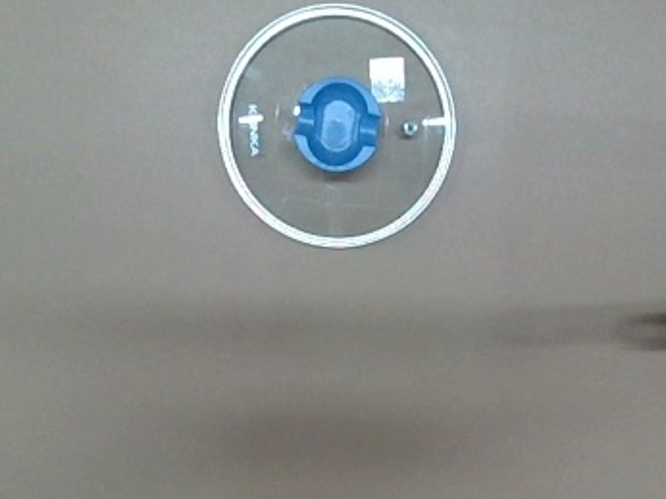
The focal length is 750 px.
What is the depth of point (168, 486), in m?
0.596
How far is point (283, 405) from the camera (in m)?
0.587
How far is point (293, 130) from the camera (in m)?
0.543
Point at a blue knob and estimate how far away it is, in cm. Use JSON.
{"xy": [337, 120], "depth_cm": 49.9}
